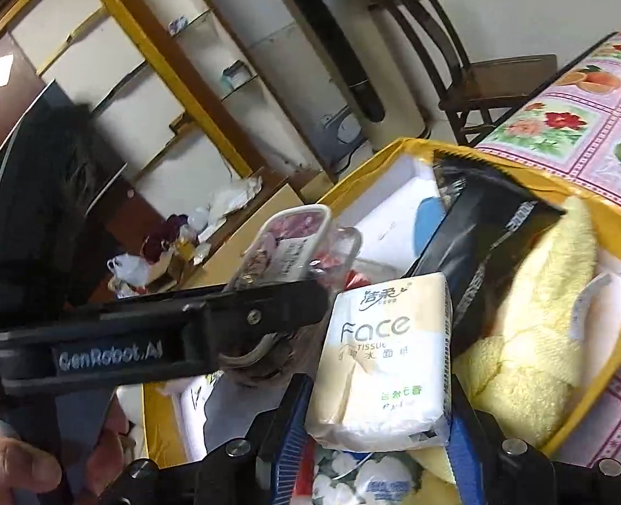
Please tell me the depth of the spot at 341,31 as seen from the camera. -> Roughly 145.7 centimeters
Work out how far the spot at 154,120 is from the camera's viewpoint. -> Roughly 166.3 centimeters
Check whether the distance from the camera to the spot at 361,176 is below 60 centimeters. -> Yes
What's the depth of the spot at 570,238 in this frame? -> Roughly 11.6 centimeters
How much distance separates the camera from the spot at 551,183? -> Roughly 16.6 centimeters
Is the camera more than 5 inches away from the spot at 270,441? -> No
